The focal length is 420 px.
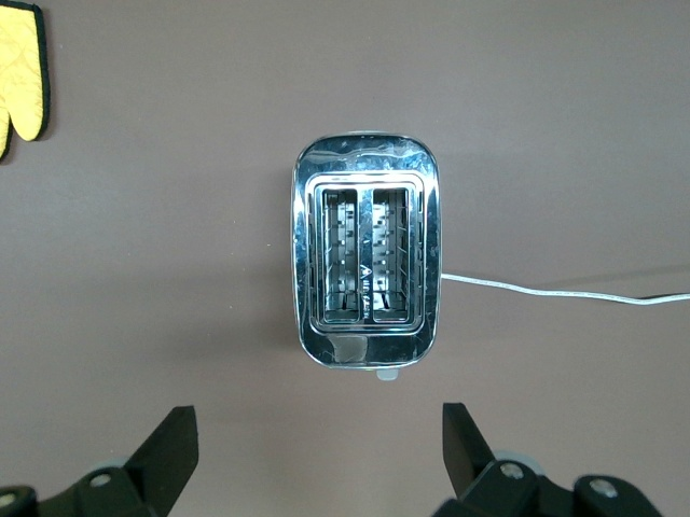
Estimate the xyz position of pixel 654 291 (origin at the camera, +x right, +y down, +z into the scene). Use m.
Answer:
(0.450, 0.046, 0.606)

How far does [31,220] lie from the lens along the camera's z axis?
2.008 feet

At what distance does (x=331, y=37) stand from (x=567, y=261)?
46.3 cm

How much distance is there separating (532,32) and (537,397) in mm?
528

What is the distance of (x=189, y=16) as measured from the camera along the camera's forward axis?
57.3 centimetres

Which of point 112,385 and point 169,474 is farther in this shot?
point 112,385

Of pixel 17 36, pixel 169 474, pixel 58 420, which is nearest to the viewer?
pixel 169 474

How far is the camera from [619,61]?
22.36 inches

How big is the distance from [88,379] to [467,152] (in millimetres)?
666

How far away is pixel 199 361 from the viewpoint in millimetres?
635

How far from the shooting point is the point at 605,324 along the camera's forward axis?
614 millimetres

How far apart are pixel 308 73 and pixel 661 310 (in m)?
0.62

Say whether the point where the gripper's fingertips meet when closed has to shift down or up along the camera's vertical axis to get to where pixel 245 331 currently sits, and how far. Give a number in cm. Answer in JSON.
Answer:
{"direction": "down", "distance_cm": 4.7}

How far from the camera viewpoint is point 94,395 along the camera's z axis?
0.65m

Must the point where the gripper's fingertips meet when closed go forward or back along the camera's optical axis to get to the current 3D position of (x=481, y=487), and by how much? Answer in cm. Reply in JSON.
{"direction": "back", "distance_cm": 6.2}

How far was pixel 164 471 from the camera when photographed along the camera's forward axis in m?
0.12

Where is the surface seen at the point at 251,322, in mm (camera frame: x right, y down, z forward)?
(-144, 94, 626)

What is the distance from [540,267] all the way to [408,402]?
0.28 metres

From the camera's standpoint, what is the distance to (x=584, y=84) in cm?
57.3

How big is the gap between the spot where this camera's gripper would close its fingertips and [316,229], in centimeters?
27.9

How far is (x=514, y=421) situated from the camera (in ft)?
2.09

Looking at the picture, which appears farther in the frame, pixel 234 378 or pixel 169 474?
pixel 234 378

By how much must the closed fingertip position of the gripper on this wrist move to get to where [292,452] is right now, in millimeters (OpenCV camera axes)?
(-75, 243, 488)

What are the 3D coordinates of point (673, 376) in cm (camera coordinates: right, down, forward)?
(49.0, 17.5, 62.1)

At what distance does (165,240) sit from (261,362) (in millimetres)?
231

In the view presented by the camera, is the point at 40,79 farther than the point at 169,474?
Yes

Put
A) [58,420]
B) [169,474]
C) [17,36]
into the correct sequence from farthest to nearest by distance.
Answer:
1. [58,420]
2. [17,36]
3. [169,474]
